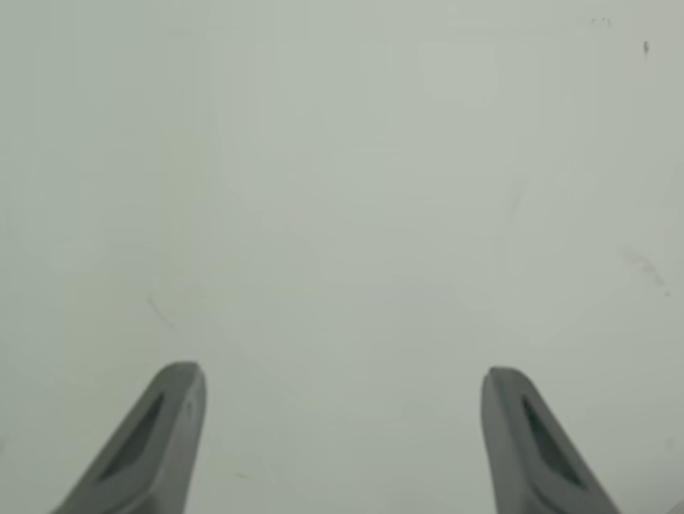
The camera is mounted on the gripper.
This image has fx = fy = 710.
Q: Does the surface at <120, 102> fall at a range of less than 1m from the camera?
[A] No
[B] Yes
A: [B] Yes
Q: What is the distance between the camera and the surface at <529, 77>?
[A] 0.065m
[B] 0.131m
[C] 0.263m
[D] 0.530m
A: [D] 0.530m
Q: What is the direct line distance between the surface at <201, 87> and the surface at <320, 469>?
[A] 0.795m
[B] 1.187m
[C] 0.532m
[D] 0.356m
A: [D] 0.356m
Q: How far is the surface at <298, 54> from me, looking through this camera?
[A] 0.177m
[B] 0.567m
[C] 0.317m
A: [B] 0.567m
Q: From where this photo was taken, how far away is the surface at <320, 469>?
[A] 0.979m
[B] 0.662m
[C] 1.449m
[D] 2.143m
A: [B] 0.662m
